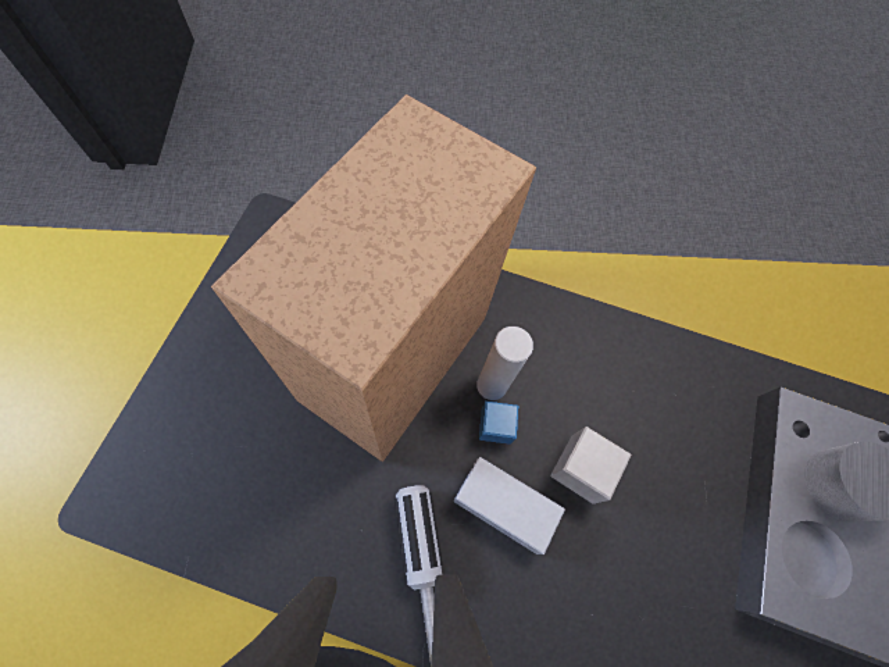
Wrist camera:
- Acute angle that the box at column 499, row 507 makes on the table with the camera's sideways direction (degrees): 31 degrees
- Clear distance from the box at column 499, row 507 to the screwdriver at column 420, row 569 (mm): 14 mm
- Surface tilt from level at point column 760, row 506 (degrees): 90 degrees
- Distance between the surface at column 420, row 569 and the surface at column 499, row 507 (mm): 61 mm
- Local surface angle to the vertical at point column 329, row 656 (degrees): 72 degrees
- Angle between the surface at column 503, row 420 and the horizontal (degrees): 0 degrees
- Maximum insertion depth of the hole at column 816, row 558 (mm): 12 mm
